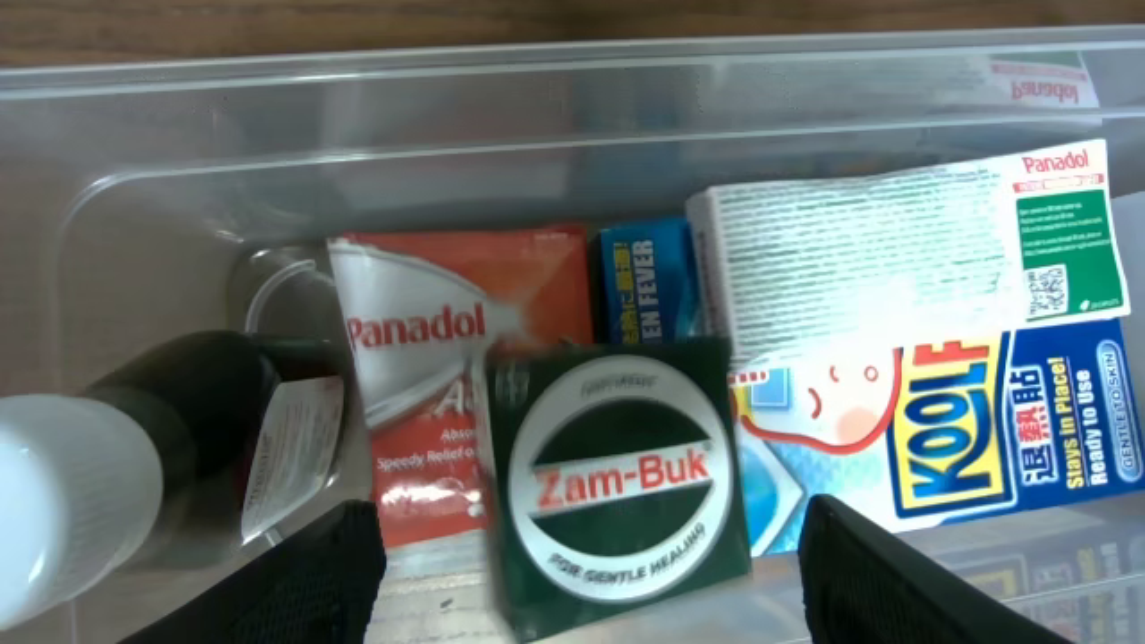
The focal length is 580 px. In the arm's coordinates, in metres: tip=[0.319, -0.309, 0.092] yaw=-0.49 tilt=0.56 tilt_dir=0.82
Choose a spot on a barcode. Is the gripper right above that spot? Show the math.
Barcode: at (1047, 283)
Spot straight below the gripper: (548, 487)
Error right in the image ≈ 0.136 m
Error up in the image ≈ 0.051 m
Image right, in the arm's axes = (cos(yaw), sin(yaw)) = (cos(-0.49), sin(-0.49)) = (0.882, -0.471)
Image up, in the arm's axes = (-sin(yaw), cos(yaw)) = (0.471, 0.882)
Move = error right * image right + error up * image up = 0.136 * (0.882, -0.471) + 0.051 * (0.471, 0.882) = (0.144, -0.019) m
Target = tip + move = (0.319, -0.309) + (0.144, -0.019) = (0.463, -0.328) m
Length of the move = sqrt(0.144^2 + (-0.019)^2) = 0.145 m
Lined up (within 0.02 m)? 0.145 >= 0.02, so no
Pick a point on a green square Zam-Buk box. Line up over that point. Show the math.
Green square Zam-Buk box: at (610, 439)
Spot straight below the gripper: (548, 487)
Error right in the image ≈ 0.014 m
Error up in the image ≈ 0.011 m
Image right, in the arm's axes = (cos(yaw), sin(yaw)) = (cos(-0.49), sin(-0.49)) = (0.882, -0.471)
Image up, in the arm's axes = (-sin(yaw), cos(yaw)) = (0.471, 0.882)
Move = error right * image right + error up * image up = 0.014 * (0.882, -0.471) + 0.011 * (0.471, 0.882) = (0.018, 0.003) m
Target = tip + move = (0.319, -0.309) + (0.018, 0.003) = (0.337, -0.306) m
Length of the move = sqrt(0.018^2 + 0.003^2) = 0.018 m
Lined up before the move (within 0.02 m)? 0.018 < 0.02, so yes
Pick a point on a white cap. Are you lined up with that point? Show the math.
White cap: at (81, 473)
Spot straight below the gripper: (548, 487)
Error right in the image ≈ -0.067 m
Error up in the image ≈ 0.012 m
Image right, in the arm's axes = (cos(yaw), sin(yaw)) = (cos(-0.49), sin(-0.49)) = (0.882, -0.471)
Image up, in the arm's axes = (-sin(yaw), cos(yaw)) = (0.471, 0.882)
Move = error right * image right + error up * image up = -0.067 * (0.882, -0.471) + 0.012 * (0.471, 0.882) = (-0.053, 0.042) m
Target = tip + move = (0.319, -0.309) + (-0.053, 0.042) = (0.266, -0.267) m
Length of the move = sqrt((-0.053)^2 + 0.042^2) = 0.068 m
Lined up (within 0.02 m)? 0.068 >= 0.02, so no
